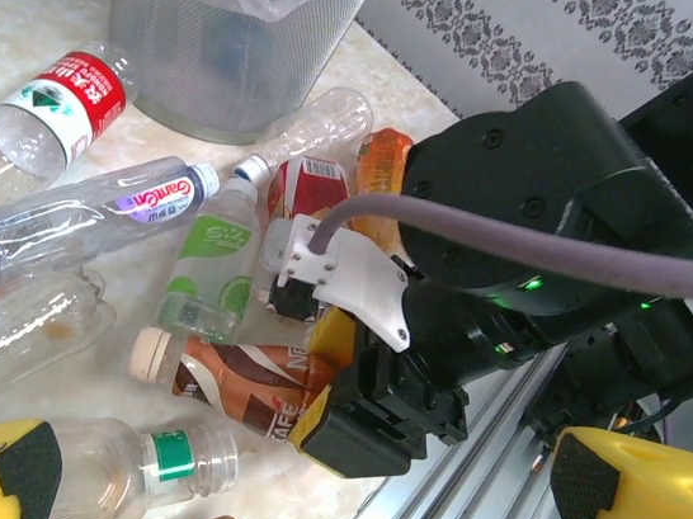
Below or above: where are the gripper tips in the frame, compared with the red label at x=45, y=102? below
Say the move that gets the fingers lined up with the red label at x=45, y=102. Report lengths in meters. left: 0.190 m and up: 0.020 m
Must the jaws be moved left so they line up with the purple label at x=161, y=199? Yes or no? yes
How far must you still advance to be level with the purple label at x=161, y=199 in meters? approx. 0.285 m
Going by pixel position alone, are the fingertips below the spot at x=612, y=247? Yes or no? yes
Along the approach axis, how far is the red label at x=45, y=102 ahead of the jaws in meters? approx. 0.307 m
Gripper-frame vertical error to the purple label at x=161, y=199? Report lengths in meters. down: 0.047 m
